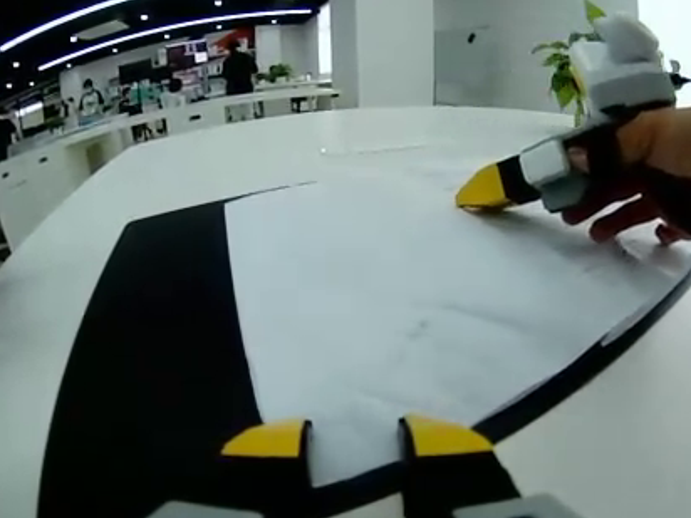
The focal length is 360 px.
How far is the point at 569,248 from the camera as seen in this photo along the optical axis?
208mm

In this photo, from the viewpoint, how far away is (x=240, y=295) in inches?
7.84

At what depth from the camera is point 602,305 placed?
155 mm

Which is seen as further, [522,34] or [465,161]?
[522,34]

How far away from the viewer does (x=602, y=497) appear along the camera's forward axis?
79mm

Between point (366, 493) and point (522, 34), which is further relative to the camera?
point (522, 34)

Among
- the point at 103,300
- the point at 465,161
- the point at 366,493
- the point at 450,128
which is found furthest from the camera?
the point at 450,128

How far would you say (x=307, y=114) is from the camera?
96.5cm

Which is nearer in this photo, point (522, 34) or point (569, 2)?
point (569, 2)

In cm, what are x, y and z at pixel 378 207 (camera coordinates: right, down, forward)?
(2.7, -4.3, 29.1)

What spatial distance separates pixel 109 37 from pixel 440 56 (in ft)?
18.940

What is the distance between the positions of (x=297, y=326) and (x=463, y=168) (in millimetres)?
287

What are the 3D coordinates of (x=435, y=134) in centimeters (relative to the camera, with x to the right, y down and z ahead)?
(16.6, -23.2, 61.6)

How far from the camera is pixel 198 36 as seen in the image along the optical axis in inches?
212.85

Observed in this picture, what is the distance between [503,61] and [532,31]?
1.429 feet

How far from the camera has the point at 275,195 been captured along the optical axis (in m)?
0.342

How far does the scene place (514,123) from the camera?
2.738ft

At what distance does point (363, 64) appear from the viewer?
2501 mm

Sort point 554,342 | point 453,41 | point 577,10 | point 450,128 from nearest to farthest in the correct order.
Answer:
point 554,342 → point 450,128 → point 577,10 → point 453,41

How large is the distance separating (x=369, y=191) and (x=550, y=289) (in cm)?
19.1

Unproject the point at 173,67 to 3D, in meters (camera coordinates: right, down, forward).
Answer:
(-2.405, -2.650, 3.967)

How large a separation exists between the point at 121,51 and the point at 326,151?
7185mm

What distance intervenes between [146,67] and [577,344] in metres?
6.040
